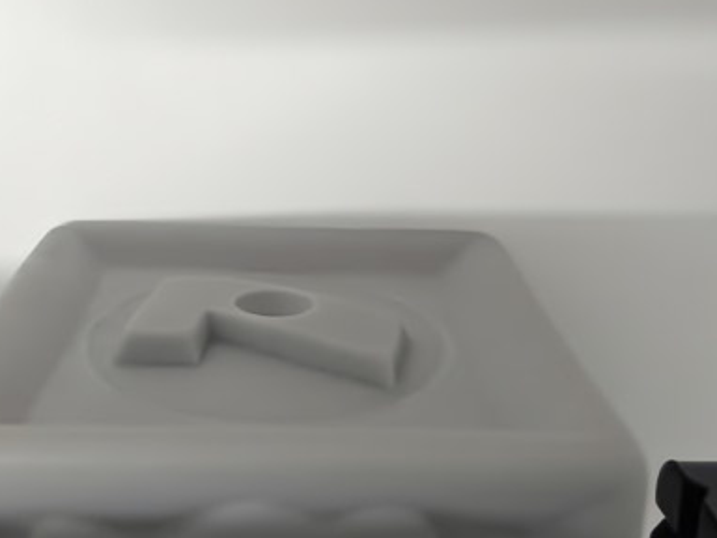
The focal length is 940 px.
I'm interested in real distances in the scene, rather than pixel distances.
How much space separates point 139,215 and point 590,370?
60 mm

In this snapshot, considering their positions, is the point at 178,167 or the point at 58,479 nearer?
the point at 58,479

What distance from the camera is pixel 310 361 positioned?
3.36 inches

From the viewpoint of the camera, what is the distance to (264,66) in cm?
10.7

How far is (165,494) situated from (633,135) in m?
0.072

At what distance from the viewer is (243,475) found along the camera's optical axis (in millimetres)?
66

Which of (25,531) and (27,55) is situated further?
(27,55)

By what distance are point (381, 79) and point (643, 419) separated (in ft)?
0.182

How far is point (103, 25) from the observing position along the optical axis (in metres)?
0.105

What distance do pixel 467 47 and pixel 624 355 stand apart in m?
0.044

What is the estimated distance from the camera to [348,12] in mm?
106

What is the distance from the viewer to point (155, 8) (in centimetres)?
10.4

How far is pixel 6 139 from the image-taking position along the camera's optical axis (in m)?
0.108

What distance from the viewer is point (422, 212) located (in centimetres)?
11.4

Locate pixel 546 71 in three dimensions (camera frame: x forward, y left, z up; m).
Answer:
(0.109, -0.021, 0.023)

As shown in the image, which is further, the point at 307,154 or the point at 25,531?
the point at 307,154

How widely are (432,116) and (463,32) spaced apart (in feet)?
0.033

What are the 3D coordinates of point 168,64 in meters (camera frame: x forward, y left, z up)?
(0.106, 0.022, 0.023)

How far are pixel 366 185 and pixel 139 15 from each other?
33 millimetres

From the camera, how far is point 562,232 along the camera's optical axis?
0.380ft

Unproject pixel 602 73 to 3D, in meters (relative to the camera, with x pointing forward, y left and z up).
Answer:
(0.110, -0.028, 0.022)
